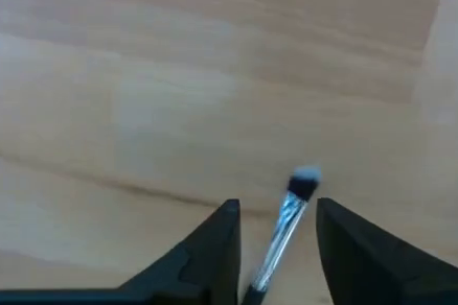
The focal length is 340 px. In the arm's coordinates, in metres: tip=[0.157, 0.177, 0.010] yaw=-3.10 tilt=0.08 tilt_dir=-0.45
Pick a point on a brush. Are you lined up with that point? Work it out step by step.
Brush: at (288, 224)
Spot straight below the gripper: (284, 180)
Offset right in the picture ≈ 0.002 m
Offset up in the picture ≈ -0.019 m
Picture right, in the arm's axes = (cos(yaw), sin(yaw)) = (cos(-3.10), sin(-3.10)) = (-0.999, -0.042)
Picture up, in the arm's axes = (-sin(yaw), cos(yaw)) = (0.042, -0.999)
Move = offset right × picture right + offset up × picture up = 0.002 × (-0.999, -0.042) + (-0.019) × (0.042, -0.999) = (-0.003, 0.019) m
Goal = tip + move = (0.157, 0.177) + (-0.003, 0.019) = (0.154, 0.196) m
Length of the move = √((-0.003)² + 0.019²) = 0.019 m
Lined up (within 0.02 m)? 0.019 < 0.02, so yes
